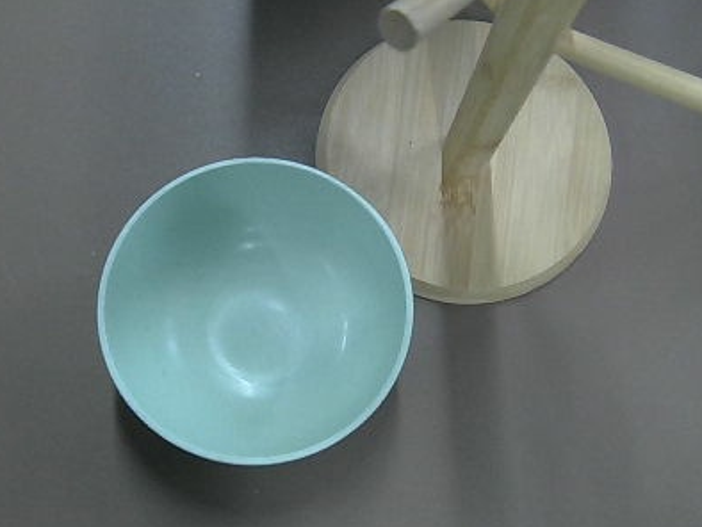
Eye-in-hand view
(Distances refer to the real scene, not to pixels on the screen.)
Q1. I'd like to know the distance between pixel (492, 511) and pixel (57, 485).
A1. Somewhere around 0.206 m.

Q2. i need the depth for pixel (63, 89)
A2. The camera is 0.431 m from pixel (63, 89).

Q3. Distance of pixel (171, 93) from the lens?
A3. Around 0.433 m.

Q4. Is pixel (57, 485) more remote from the camera than pixel (542, 11)?
A4. yes

Q5. I want to know how far pixel (612, 317) is from the camera.
A5. Approximately 0.416 m.

